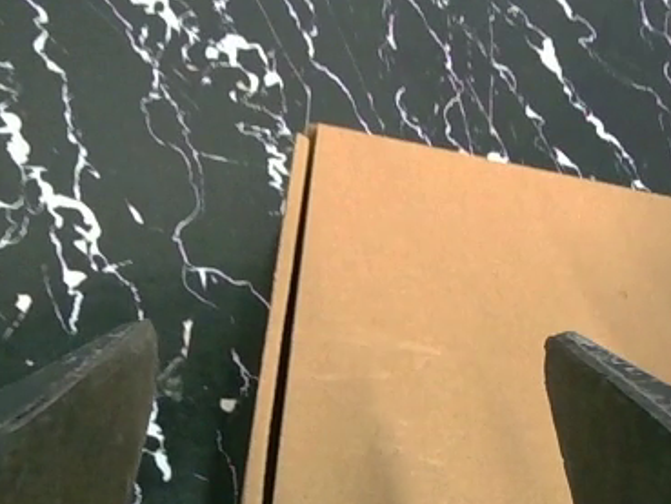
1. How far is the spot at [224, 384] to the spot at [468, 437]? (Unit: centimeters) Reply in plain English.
I'd say 10cm.
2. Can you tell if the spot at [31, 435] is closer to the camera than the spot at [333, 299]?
yes
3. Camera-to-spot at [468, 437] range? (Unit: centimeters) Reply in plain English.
The camera is 22cm from the spot at [468, 437].
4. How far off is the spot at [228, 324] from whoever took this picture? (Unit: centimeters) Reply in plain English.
29cm or so.
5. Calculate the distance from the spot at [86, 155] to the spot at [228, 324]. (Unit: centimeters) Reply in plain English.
Straight line: 10cm.
